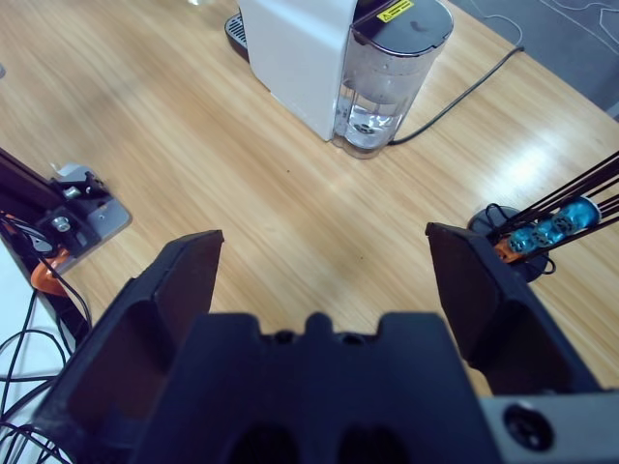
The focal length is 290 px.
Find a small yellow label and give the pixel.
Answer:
(398, 9)

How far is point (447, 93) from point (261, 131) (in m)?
0.313

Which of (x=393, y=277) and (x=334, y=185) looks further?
(x=334, y=185)

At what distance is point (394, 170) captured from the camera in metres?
0.419

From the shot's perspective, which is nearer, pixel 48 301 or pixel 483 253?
pixel 483 253

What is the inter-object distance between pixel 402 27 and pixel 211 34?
14.34 inches

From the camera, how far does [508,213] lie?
1.300ft

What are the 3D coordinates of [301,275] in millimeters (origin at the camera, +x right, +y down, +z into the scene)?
(-20, 38, 360)

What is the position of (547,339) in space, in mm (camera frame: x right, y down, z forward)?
(52, 21, 64)

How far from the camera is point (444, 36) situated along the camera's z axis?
0.897ft

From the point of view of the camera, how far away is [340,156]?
1.380ft

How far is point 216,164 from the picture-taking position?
40.1cm

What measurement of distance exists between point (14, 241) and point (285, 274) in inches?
11.52

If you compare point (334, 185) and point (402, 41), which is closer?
point (402, 41)

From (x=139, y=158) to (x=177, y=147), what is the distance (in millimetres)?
52

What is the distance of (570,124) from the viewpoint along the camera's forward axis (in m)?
0.471

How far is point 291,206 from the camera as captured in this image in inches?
15.33

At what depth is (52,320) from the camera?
1.069 feet
